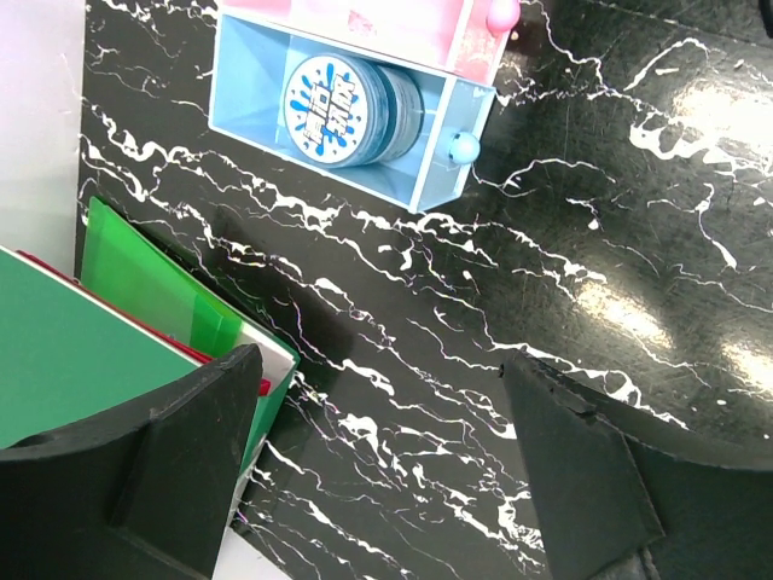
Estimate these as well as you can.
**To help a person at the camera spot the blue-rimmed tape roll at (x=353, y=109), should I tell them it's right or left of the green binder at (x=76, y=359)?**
right

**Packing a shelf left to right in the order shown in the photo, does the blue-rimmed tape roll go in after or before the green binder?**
after

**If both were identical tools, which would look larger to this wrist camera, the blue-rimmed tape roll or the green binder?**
the blue-rimmed tape roll

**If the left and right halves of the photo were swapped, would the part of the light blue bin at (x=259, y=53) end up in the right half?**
yes

